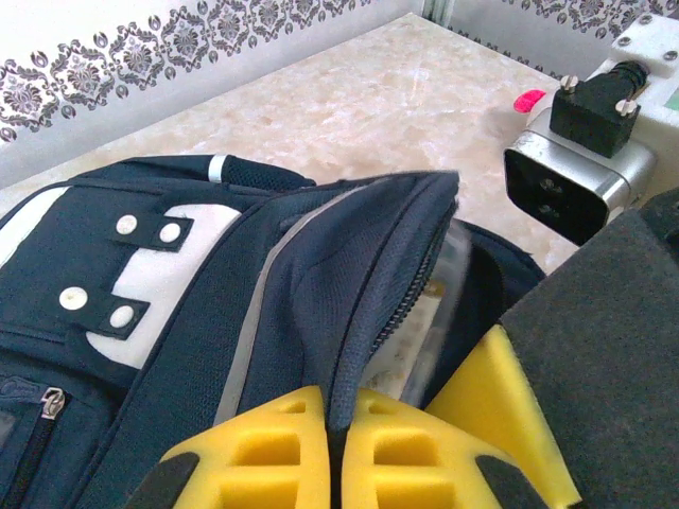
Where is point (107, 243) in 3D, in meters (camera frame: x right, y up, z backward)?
(-0.149, 0.010, -0.275)

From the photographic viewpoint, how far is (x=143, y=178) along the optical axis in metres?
0.31

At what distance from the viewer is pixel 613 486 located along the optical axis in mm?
67

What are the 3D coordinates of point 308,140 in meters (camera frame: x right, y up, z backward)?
(-0.028, 0.136, -0.483)

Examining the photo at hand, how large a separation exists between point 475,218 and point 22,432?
0.39 metres

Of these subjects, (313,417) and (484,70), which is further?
(484,70)

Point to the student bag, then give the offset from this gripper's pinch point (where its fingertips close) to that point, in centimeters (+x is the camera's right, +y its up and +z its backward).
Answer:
(159, 318), offset (-10.0, -0.1, -14.5)

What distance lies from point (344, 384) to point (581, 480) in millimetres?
43

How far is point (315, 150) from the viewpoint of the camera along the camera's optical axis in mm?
474

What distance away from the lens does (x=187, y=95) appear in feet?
1.70

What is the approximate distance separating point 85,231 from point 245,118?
27.8 centimetres

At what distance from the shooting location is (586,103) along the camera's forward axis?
12.9 centimetres

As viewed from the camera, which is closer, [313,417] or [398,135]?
[313,417]

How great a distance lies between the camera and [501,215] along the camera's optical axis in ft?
1.37

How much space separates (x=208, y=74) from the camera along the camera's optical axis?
0.52m

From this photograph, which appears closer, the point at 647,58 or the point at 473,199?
the point at 647,58

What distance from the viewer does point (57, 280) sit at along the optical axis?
0.850 feet

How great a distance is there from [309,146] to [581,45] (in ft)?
1.47
